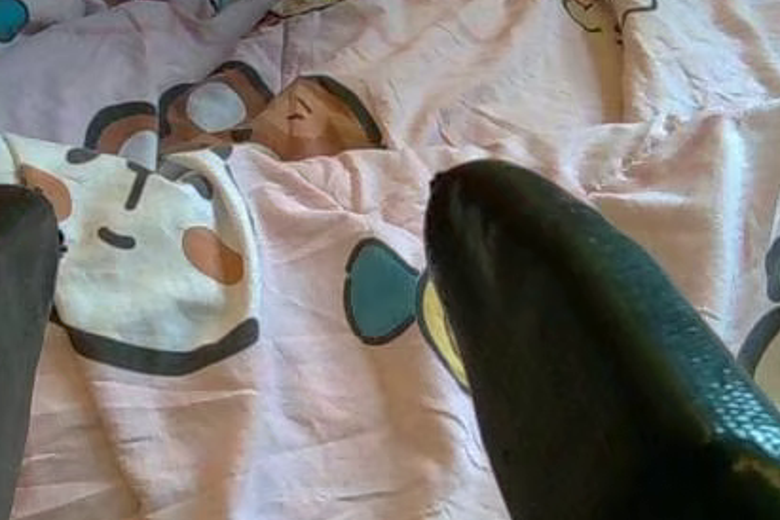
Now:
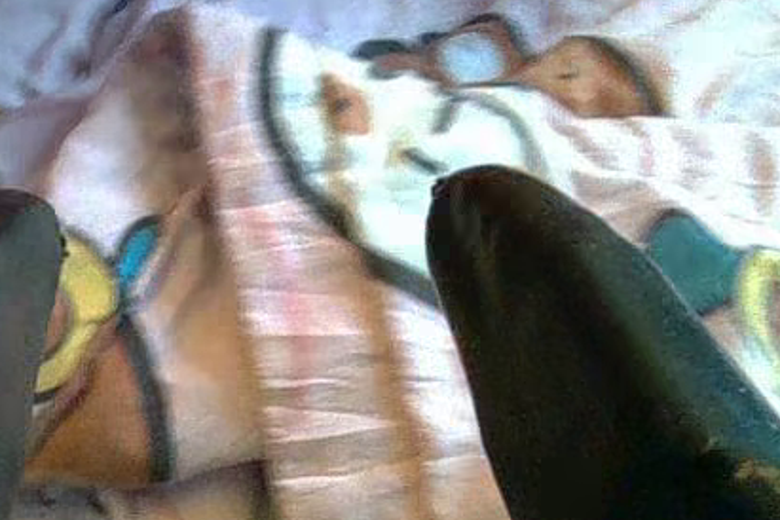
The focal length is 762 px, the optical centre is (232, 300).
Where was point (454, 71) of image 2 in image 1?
[200, 120]
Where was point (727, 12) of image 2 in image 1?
[438, 38]
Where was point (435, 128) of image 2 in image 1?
[128, 203]
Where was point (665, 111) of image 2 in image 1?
[383, 139]
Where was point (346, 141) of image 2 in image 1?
hidden
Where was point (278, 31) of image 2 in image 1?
out of view
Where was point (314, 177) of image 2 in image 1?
hidden
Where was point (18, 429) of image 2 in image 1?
on the gripper
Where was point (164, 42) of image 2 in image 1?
out of view
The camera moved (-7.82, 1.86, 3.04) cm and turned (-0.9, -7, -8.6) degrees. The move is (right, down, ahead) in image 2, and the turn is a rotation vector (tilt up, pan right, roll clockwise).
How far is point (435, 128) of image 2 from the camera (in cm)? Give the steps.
Same point in image 1: (128, 203)
Lens distortion: small
With the camera's turn undone = (128, 203) rotated by (0.9, 7, 8.6) degrees = (238, 184)
Parallax in x = 238 − 435 = -197 px
Pixels from centre = 238 − 232 = 6 px
Depth = (focal length × move right − pixels from centre × move ahead) ÷ parallax = (762 × (-7.82) − 6 × 3.04) ÷ (-197) = (-5958.84 − 18.24) ÷ (-197) = -5977.08 ÷ (-197) = 30.3 cm
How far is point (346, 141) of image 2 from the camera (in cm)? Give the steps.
Same point in image 1: hidden, so can't triangulate
Depth by eye ≈ 29.5 cm
